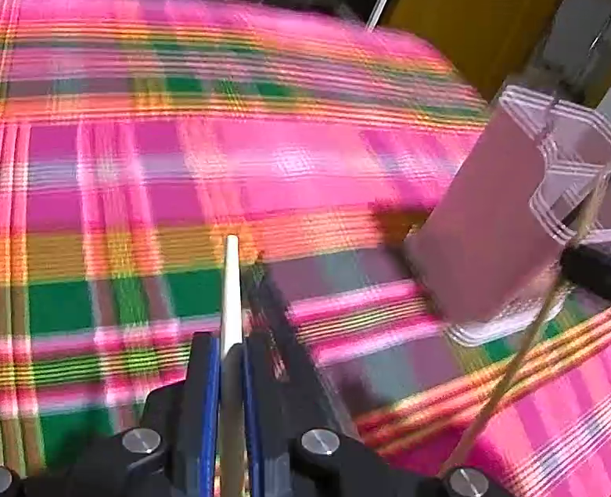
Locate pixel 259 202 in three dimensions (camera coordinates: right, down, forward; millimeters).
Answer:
(-32, -32, 331)

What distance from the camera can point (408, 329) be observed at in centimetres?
31.2

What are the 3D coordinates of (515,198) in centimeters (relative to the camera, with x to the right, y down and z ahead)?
(12.9, -2.8, 27.3)

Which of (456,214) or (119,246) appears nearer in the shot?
(119,246)

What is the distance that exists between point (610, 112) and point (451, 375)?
3.109 m

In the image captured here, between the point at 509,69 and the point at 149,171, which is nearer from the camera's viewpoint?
the point at 149,171

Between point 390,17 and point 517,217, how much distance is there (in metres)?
1.448

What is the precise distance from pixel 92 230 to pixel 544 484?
1.116 ft

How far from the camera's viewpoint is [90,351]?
0.728ft

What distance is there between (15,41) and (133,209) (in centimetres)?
23.5

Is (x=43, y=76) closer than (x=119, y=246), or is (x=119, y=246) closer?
(x=119, y=246)

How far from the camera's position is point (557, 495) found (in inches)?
10.65

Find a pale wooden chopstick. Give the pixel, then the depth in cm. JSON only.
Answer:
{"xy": [232, 301], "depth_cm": 13.4}

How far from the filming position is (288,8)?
137.6 centimetres

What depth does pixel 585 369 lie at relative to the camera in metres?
0.357

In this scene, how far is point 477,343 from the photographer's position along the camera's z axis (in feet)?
1.073

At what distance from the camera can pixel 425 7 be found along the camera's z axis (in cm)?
150.4

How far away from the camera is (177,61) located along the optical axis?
406 mm
